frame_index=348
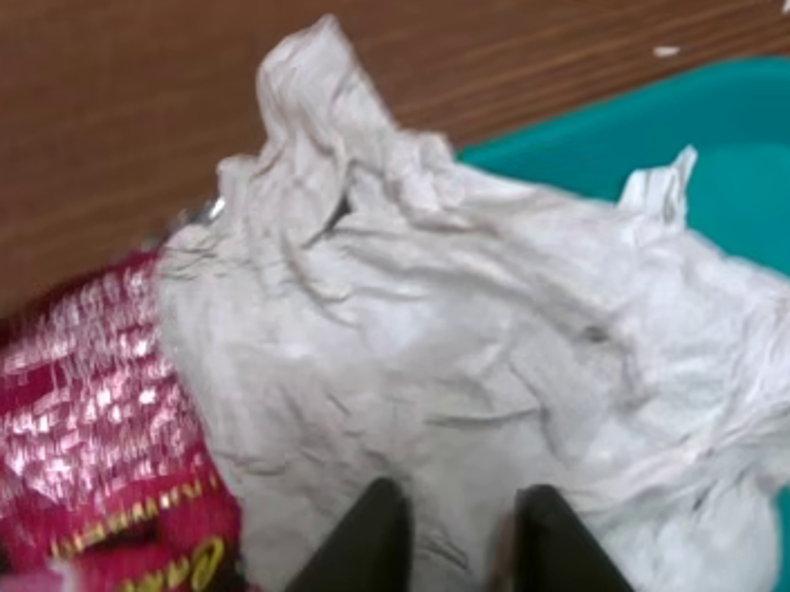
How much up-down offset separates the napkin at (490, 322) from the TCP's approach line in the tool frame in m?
0.014 metres up
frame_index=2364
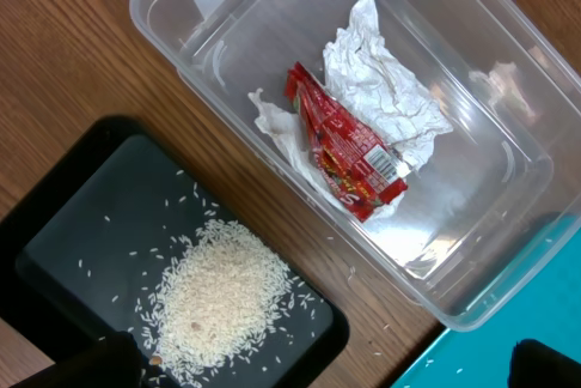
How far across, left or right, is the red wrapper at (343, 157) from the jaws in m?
0.014 metres right
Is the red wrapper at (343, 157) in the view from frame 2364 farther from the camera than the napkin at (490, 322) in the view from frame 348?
Yes
